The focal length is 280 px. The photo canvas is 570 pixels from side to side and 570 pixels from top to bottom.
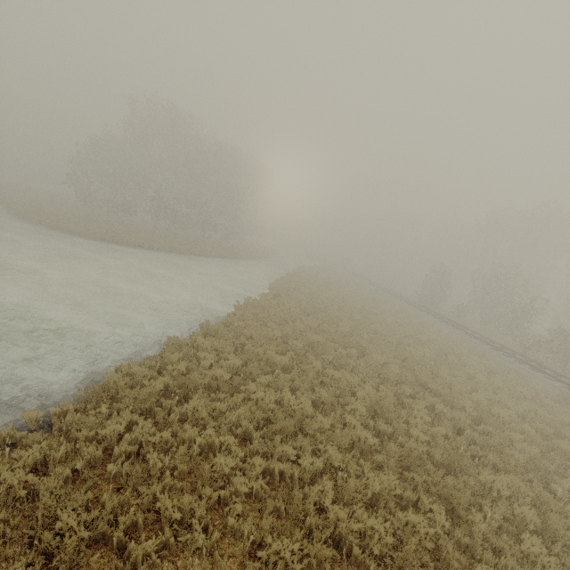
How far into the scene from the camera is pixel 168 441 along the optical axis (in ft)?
19.5

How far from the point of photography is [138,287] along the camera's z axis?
54.6 feet

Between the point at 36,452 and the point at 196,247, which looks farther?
the point at 196,247

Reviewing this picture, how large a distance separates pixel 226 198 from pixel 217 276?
62.9ft

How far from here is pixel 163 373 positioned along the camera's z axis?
317 inches

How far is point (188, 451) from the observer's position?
5.66 metres

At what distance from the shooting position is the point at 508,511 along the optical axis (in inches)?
253

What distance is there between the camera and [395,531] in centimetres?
530

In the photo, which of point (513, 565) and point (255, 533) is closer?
point (255, 533)

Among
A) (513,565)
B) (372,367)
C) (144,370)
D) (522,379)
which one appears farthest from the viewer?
(522,379)

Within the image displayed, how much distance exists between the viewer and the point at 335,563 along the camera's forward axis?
466cm

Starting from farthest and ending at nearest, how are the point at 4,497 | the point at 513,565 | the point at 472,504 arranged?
1. the point at 472,504
2. the point at 513,565
3. the point at 4,497

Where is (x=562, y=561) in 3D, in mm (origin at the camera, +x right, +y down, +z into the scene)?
(4981, 4965, 5117)

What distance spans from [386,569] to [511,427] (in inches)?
339

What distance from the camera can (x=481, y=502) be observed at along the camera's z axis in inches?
257

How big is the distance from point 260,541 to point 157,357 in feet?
19.1

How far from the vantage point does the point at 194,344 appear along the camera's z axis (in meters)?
10.2

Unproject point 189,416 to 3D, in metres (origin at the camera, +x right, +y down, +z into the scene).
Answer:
(-2.23, 3.07, 6.65)

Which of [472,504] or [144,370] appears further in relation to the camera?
[144,370]
